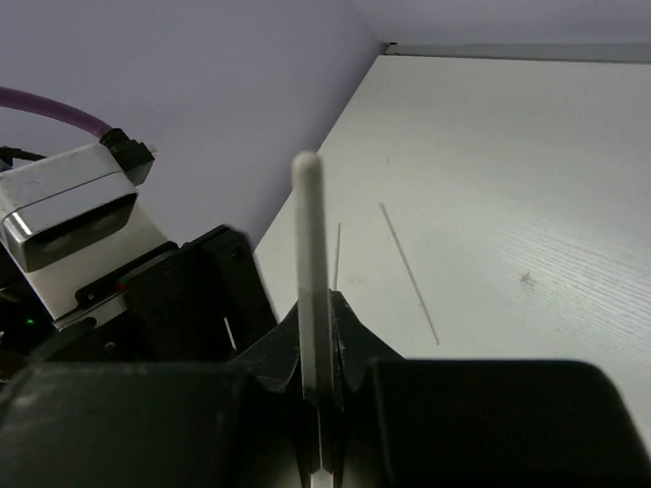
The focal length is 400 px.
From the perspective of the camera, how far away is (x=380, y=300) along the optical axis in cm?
52.6

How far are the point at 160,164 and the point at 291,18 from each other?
341 mm

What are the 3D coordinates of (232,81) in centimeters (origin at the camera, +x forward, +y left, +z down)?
(68.8, 15.4, -27.7)

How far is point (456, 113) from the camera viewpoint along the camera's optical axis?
22.38 inches

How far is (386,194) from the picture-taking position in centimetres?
60.0

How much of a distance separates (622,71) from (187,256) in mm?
492

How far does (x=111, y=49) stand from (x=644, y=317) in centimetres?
72.2

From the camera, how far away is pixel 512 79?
1.719 ft

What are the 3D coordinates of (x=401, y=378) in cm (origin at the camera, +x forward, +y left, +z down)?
(3.9, -0.8, 1.3)

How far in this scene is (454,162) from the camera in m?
0.535

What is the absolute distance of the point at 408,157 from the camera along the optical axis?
599 millimetres

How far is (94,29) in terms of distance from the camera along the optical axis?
22.30 inches

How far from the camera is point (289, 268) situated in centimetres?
68.7

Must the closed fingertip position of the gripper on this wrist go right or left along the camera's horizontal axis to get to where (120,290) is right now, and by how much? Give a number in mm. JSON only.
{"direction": "left", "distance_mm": 87}

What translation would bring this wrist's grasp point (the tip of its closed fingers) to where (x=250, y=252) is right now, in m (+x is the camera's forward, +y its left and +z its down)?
(0.053, 0.036, -0.016)

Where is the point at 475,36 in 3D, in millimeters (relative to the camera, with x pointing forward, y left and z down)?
(600, -232, -312)

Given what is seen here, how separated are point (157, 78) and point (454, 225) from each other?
0.505 m

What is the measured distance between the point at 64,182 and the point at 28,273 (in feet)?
0.157

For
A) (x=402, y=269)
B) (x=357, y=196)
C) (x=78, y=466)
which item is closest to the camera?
(x=78, y=466)

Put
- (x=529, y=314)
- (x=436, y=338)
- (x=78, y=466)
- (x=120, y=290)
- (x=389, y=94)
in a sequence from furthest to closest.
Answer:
(x=389, y=94) → (x=436, y=338) → (x=529, y=314) → (x=120, y=290) → (x=78, y=466)

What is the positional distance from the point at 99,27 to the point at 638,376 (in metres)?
0.751

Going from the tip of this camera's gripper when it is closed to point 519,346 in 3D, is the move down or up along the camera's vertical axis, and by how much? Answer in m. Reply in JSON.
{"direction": "down", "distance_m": 0.080}

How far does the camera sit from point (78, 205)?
14.5cm

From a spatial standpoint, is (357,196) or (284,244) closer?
(357,196)

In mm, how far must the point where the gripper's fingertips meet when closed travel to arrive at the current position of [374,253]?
424

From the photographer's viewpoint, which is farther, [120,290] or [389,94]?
[389,94]

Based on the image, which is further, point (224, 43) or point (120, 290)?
point (224, 43)
